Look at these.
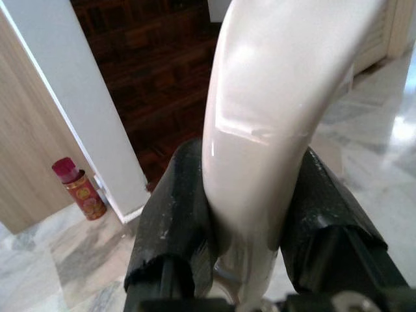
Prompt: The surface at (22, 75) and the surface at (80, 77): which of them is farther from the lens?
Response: The surface at (22, 75)

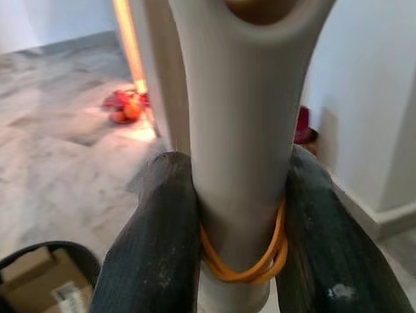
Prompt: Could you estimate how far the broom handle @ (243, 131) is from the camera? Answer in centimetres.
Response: 6.4 cm

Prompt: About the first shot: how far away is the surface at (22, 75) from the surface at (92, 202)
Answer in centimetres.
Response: 57.6 cm

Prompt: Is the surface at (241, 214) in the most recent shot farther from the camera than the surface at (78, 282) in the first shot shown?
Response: No

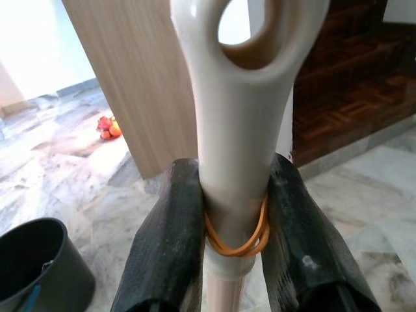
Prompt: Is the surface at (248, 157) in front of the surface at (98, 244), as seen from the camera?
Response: Yes

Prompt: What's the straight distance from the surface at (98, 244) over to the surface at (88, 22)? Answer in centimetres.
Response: 85.5 cm

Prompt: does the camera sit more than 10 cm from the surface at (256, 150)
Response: No

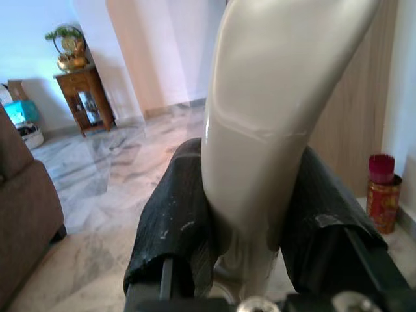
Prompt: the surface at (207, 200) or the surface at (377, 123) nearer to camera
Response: The surface at (207, 200)

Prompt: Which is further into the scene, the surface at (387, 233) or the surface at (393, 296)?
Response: The surface at (387, 233)

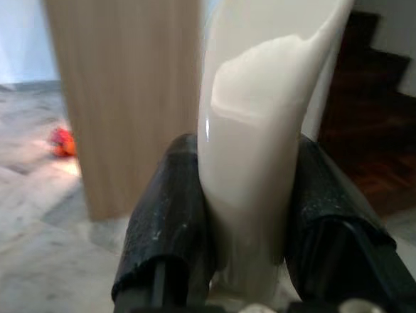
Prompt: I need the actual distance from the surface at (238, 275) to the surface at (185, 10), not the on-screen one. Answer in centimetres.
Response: 91.4 cm

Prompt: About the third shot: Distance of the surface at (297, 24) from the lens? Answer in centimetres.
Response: 8.2 cm

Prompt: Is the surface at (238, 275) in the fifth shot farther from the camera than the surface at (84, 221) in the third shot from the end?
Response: No

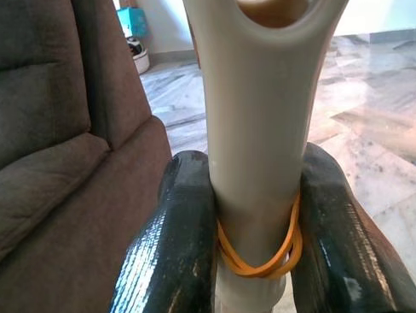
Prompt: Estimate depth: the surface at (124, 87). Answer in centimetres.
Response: 88.6 cm

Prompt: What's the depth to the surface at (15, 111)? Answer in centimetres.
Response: 80.2 cm

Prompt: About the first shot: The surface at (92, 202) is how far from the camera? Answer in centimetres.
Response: 116.4 cm

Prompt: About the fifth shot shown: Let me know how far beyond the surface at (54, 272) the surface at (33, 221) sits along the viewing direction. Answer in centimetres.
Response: 21.2 cm

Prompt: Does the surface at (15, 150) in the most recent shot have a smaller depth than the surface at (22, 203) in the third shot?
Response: Yes

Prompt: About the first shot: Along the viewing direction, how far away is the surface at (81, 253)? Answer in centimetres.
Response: 106.3 cm

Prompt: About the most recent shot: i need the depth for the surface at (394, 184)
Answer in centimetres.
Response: 120.9 cm

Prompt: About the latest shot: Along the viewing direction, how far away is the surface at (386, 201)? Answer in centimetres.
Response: 115.3 cm

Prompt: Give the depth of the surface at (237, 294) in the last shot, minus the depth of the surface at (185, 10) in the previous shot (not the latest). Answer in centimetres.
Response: -75.8 cm

